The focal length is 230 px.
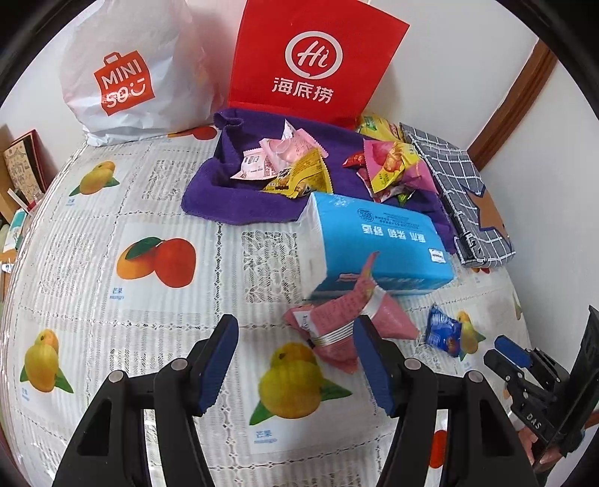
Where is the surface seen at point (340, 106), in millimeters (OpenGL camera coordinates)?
(75, 254, -314)

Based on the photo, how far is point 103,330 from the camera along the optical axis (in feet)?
0.458

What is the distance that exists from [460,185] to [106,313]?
64.6 centimetres

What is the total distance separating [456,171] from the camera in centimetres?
42.1

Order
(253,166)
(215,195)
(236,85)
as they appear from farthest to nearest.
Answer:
1. (236,85)
2. (253,166)
3. (215,195)

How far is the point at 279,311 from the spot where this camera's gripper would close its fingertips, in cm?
6.8

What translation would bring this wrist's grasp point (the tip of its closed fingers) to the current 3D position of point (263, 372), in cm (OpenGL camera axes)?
(-2.5, -5.4, -3.5)

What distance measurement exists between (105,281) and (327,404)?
226 mm

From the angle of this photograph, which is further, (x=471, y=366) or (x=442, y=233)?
(x=442, y=233)

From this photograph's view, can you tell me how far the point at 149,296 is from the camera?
0.169 meters

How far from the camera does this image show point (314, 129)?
1.123 ft

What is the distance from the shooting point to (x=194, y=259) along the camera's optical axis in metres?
0.199

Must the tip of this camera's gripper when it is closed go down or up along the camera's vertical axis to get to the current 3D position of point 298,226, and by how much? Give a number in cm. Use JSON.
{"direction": "up", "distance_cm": 7.0}

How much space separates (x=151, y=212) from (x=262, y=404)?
0.707ft

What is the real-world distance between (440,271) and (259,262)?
181mm

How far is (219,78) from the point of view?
0.284m

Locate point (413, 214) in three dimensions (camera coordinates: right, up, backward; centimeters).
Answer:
(13.0, 5.1, -22.6)

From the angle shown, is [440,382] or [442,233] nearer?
[440,382]

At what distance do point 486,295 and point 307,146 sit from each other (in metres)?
0.371

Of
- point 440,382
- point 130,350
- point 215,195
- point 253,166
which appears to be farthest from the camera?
point 253,166

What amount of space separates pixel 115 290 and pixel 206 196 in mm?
125

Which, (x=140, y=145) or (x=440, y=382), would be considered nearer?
(x=440, y=382)

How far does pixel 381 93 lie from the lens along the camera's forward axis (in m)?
0.382

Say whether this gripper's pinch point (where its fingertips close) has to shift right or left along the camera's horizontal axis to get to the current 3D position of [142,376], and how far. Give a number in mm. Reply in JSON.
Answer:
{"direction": "left", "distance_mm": 60}

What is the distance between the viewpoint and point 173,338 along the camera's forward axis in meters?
0.159

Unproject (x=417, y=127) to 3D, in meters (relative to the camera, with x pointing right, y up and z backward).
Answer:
(0.315, 0.342, -0.461)

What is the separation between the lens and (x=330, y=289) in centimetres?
18.3
